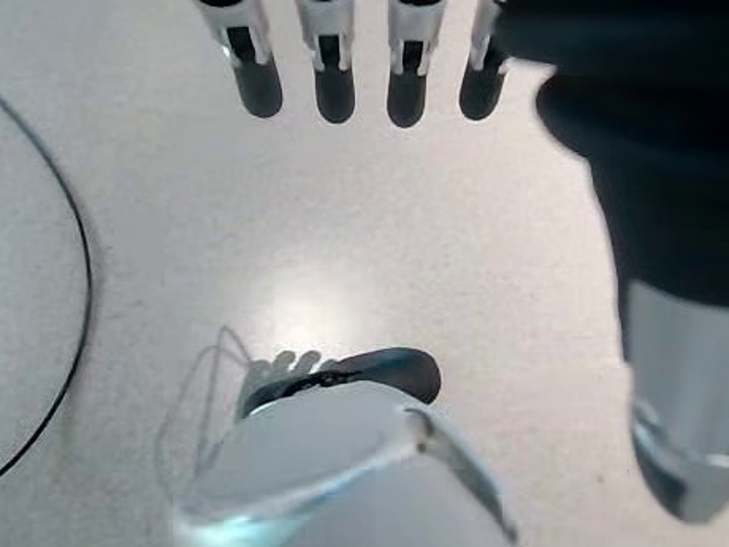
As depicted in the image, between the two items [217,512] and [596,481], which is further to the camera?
[596,481]

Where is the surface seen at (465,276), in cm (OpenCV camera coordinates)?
(10.5, 0.3, 50.9)

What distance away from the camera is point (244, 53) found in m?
0.151

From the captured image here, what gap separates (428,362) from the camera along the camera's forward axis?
1.520ft

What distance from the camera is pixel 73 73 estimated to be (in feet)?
1.696

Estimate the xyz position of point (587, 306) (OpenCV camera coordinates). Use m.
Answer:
(0.235, 0.035, 0.514)

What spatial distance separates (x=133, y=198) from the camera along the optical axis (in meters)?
0.490

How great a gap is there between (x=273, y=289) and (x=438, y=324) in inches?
6.52

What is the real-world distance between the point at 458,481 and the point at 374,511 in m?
0.059

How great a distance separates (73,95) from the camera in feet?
1.673

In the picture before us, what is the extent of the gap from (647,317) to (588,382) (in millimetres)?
482

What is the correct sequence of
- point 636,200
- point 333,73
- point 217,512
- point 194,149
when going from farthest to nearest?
point 194,149 → point 333,73 → point 217,512 → point 636,200

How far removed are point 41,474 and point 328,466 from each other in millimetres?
370

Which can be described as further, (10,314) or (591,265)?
(591,265)

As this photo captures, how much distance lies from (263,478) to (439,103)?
495 mm

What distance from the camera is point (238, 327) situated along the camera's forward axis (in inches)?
18.52

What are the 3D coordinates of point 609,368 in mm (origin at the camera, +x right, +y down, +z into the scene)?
(250, 97, 498)

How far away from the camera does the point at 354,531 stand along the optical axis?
141mm

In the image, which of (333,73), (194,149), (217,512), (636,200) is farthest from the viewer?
(194,149)

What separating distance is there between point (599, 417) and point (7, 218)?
58.7 centimetres

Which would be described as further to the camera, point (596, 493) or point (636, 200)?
point (596, 493)

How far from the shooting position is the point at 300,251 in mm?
497

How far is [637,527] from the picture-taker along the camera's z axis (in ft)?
1.501
